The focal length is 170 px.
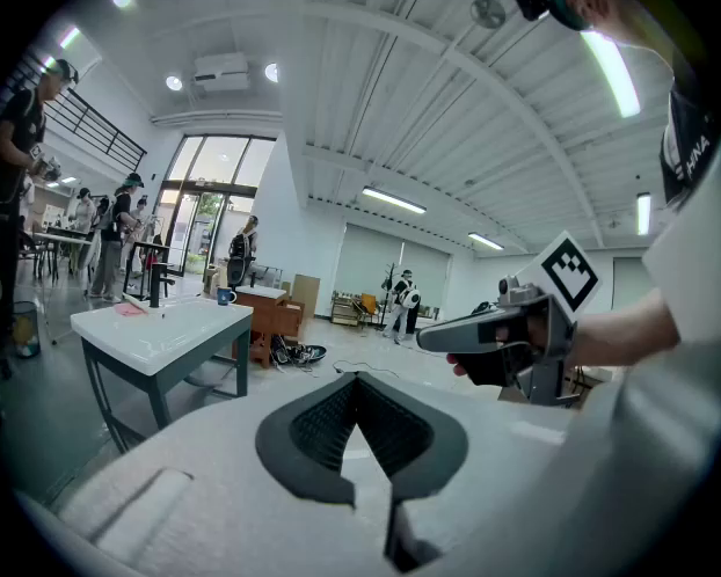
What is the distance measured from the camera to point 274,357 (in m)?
1.683

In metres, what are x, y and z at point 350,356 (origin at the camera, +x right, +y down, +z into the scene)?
(-0.141, 0.982, 2.437)

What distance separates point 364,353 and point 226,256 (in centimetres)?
415.1

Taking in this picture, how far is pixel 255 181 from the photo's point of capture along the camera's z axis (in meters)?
3.809

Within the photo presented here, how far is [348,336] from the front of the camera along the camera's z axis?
330.6cm

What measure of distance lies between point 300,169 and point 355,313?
3.184 m

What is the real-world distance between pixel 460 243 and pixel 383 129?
14.662 ft

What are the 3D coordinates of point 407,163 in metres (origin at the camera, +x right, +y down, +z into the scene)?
(0.686, -1.811, 2.186)

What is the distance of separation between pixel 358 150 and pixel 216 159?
181.55 inches

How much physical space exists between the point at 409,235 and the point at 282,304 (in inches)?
153.63

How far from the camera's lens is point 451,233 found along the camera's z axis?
14.475ft

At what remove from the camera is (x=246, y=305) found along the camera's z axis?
1.502m

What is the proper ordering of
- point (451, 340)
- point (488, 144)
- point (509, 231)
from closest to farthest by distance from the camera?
point (451, 340)
point (488, 144)
point (509, 231)

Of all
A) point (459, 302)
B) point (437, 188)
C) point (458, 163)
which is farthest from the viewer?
point (459, 302)

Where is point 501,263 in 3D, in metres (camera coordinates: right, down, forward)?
(4.200, -0.737, 4.399)

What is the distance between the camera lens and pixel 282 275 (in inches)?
154.24

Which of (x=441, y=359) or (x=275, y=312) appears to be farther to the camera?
(x=441, y=359)

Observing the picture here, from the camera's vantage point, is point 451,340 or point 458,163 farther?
point 458,163

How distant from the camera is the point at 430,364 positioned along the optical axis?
2555mm

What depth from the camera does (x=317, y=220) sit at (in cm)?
403.9

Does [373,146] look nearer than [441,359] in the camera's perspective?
Yes

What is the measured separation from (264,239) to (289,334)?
3073mm

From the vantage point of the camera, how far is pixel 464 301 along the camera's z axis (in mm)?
5383
